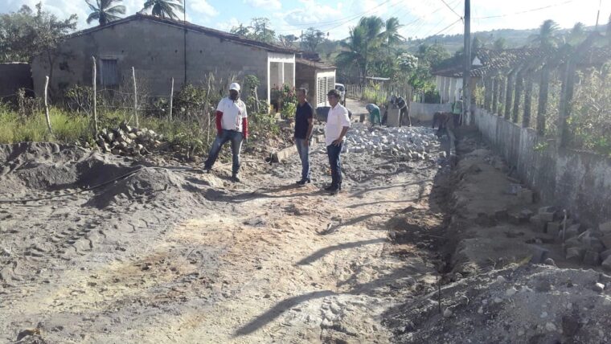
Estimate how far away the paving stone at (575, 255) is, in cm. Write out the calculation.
Edges: (565, 254), (584, 254)
True size ≈ 19.5 cm
Size in pixels = 584 - 565 = 19 px
Focal length ≈ 550 px
Distance = focal length · true size / size in pixels = 550 · 19.5 / 19 = 564.5 cm
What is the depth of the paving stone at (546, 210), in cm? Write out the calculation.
Edges: (537, 210), (555, 209)
True size ≈ 22.8 cm
Size in pixels = √((555 - 537)² + (210 - 209)²) = 18 px
Distance = focal length · true size / size in pixels = 550 · 22.8 / 18 = 696.7 cm
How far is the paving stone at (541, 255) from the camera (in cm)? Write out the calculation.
Edges: (538, 245), (538, 263)
True size ≈ 17.6 cm
Size in pixels = 263 - 245 = 18 px
Distance = focal length · true size / size in pixels = 550 · 17.6 / 18 = 537.8 cm
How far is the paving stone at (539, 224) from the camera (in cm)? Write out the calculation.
Edges: (538, 214), (538, 232)
True size ≈ 22.6 cm
Size in pixels = 232 - 214 = 18 px
Distance = focal length · true size / size in pixels = 550 · 22.6 / 18 = 690.6 cm
